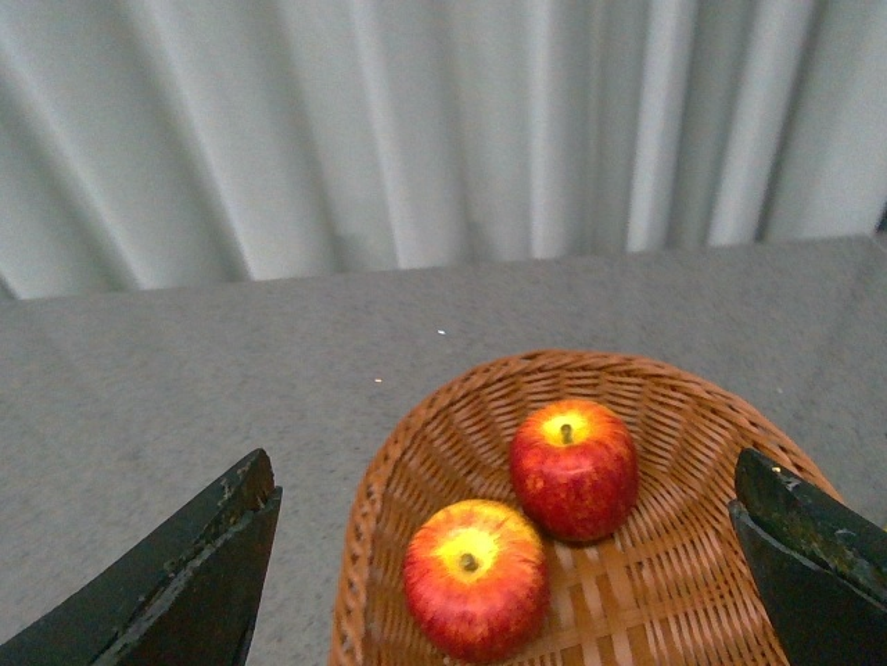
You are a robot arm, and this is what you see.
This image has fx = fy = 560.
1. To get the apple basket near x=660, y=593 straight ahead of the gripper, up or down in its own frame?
down
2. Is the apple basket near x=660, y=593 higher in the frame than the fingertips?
Nope
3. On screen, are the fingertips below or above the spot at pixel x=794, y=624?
Above
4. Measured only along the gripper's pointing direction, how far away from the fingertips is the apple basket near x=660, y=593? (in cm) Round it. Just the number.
11
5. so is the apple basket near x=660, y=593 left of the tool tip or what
Nope
